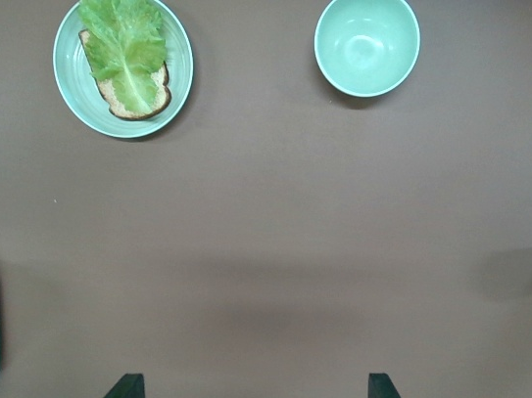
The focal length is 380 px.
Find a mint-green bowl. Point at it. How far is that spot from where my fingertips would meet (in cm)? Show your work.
Where the fingertips would meet: pixel (257, 382), depth ≈ 16.4 cm
Mint-green bowl: pixel (366, 44), depth ≈ 52.3 cm
Ahead = object depth − fingertip depth = 52.3 − 16.4 = 35.9 cm
Right of the fingertips ≈ 12.9 cm
Down from the fingertips ≈ -33.2 cm
Straight-line distance = √(ahead² + right² + down²) = √(35.9² + 12.9² + (-33.2)²) = 50.6 cm
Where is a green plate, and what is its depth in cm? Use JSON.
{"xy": [175, 93], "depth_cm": 54.8}
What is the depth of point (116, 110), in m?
0.539
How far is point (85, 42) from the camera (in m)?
0.528
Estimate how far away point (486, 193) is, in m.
0.561
